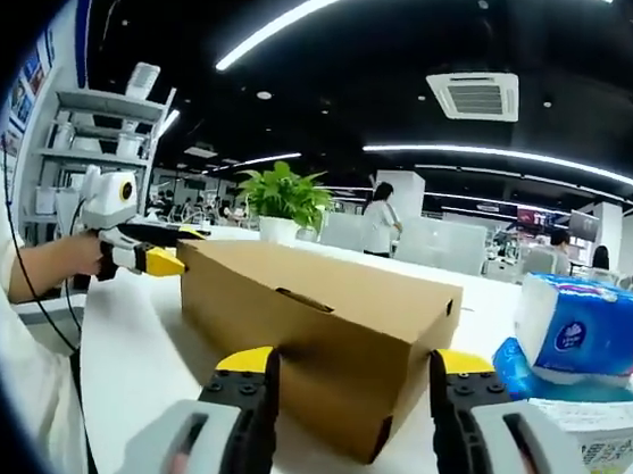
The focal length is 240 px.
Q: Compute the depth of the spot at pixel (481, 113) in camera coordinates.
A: From the lens, the spot at pixel (481, 113) is about 2.000 m away.
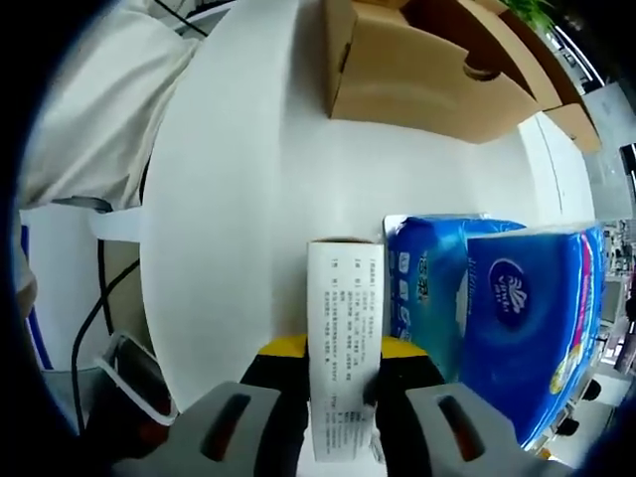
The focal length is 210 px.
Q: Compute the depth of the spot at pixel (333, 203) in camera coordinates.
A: From the lens, the spot at pixel (333, 203) is about 0.137 m away.
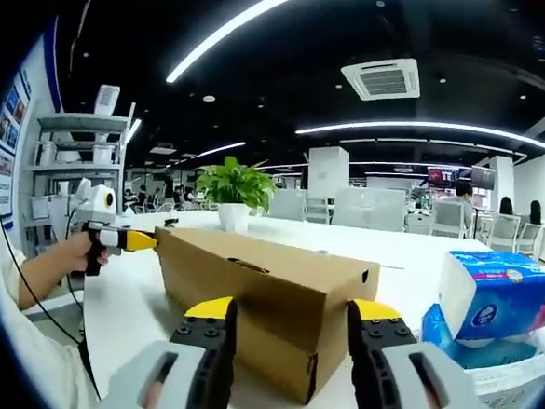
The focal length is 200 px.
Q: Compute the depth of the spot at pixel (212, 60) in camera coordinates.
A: From the lens, the spot at pixel (212, 60) is about 1.992 m away.
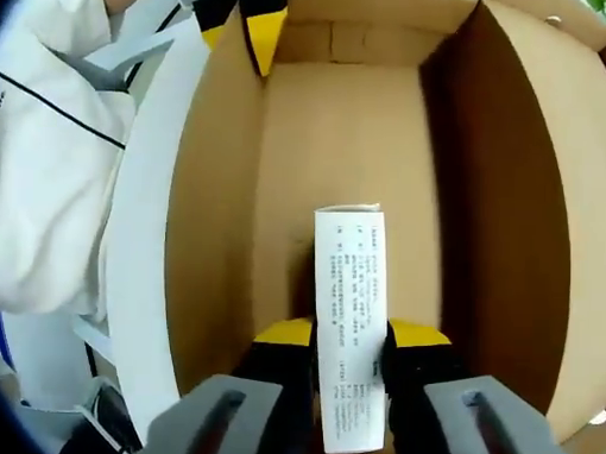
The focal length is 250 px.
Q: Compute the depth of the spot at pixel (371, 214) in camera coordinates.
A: From the lens, the spot at pixel (371, 214) is about 0.091 m away.
